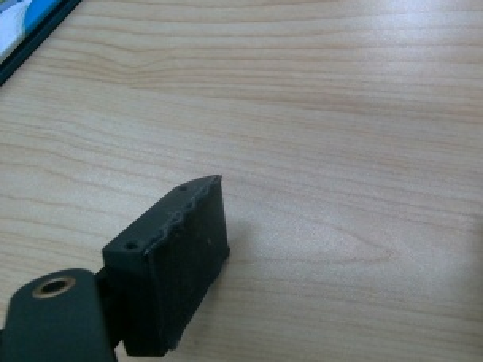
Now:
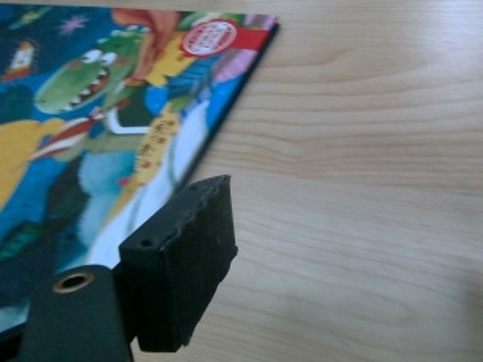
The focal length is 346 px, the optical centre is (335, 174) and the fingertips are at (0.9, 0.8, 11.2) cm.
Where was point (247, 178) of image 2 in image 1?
[71, 87]
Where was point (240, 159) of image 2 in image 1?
[67, 67]
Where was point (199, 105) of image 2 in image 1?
[19, 2]
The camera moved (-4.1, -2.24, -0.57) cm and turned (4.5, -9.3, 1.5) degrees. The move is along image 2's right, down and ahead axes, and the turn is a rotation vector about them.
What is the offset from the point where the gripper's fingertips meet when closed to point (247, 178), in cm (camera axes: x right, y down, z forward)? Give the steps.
Match in image 1: (71, 87)
Lens distortion: small
With the camera's turn undone = (71, 87) rotated by (-4.5, 9.3, -1.5) degrees = (152, 128)
Disparity in x = 152 - 247 = -95 px
Pixels from centre = 152 - 335 = -183 px
Depth = (focal length * move right - pixels from centre * move ahead) / disparity = (346 * (-4.1) - (-183) * (-0.57)) / (-95) = (-1418.6 - 104.31) / (-95) = -1522.91 / (-95) = 16.0 cm
Right of the camera = (x - centre x) * depth / focal length = (247 - 335) * 16.0 / 346 = -4.1 cm
Down from the camera = (y - centre y) * depth / focal length = (178 - 174) * 16.0 / 346 = 0.2 cm
From the fingertips = (right, down, depth) - fingertips = (-4.1, 0.2, 16.0) - (0.9, 0.8, 11.2) = (-5.0, -0.6, 4.8) cm
Between the fingers? no
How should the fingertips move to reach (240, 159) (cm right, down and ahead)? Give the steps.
Match in image 1: (67, 67)
Lens distortion: small
With the camera's turn undone = (67, 67) rotated by (-4.5, 9.3, -1.5) degrees = (149, 111)
Disparity in x = 149 - 240 = -91 px
Pixels from centre = 149 - 335 = -186 px
Depth = (focal length * move right - pixels from centre * move ahead) / disparity = (346 * (-4.1) - (-186) * (-0.57)) / (-91) = (-1418.6 - 106.02) / (-91) = -1524.62 / (-91) = 16.8 cm
Right of the camera = (x - centre x) * depth / focal length = (240 - 335) * 16.8 / 346 = -4.6 cm
Down from the camera = (y - centre y) * depth / focal length = (159 - 174) * 16.8 / 346 = -0.7 cm
From the fingertips = (right, down, depth) - fingertips = (-4.6, -0.7, 16.8) - (0.9, 0.8, 11.2) = (-5.5, -1.5, 5.6) cm
Between the fingers? no
